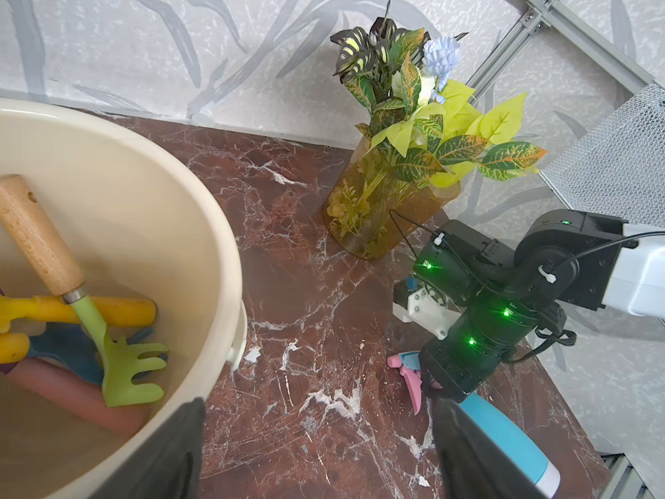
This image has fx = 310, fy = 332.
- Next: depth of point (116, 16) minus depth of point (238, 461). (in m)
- roughly 0.09 m
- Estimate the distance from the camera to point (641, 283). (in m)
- roughly 0.24 m
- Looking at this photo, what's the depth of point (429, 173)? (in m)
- roughly 0.39 m
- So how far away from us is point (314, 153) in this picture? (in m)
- roughly 0.63 m
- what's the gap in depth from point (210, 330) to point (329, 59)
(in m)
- roughly 0.39 m
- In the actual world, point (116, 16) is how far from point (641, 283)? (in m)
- roughly 0.61 m
